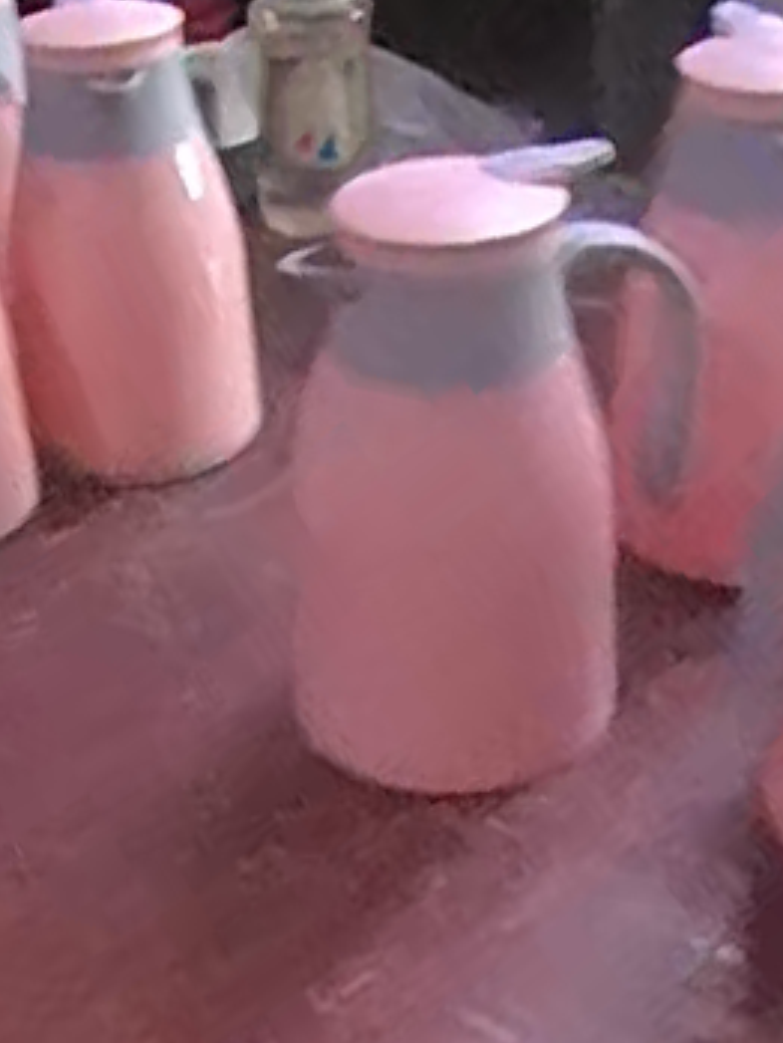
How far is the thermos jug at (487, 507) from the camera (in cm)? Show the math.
Opposite edges: (475, 154), (492, 792)
True span: about 26.8 cm
Span in pixels = sqrt((492 - 475)^2 + (792 - 154)^2) = 638 px
Focal length: about 1660 px
Depth = focal length * true span / span in pixels = 1660 * 26.8 / 638 = 69.7 cm
